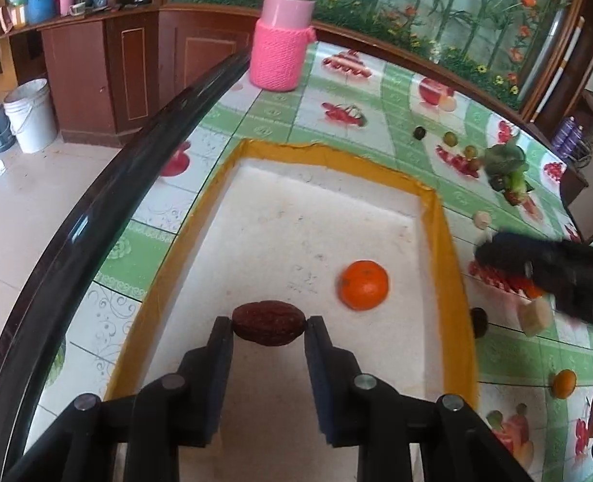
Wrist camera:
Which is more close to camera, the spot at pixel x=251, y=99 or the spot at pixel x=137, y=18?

the spot at pixel x=251, y=99

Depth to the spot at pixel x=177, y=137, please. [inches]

10.6 inches

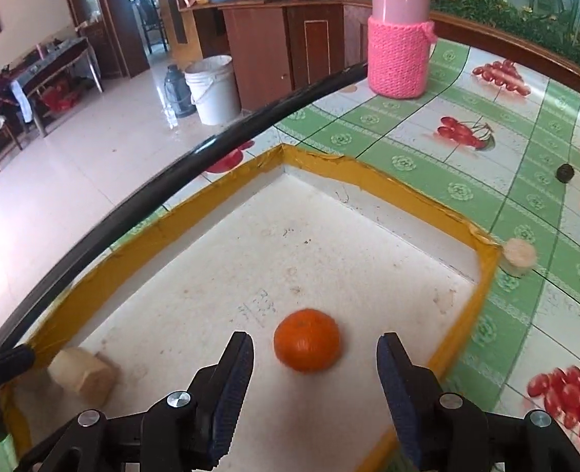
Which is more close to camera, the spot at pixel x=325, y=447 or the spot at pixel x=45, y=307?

the spot at pixel x=325, y=447

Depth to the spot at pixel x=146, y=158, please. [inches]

67.3 inches

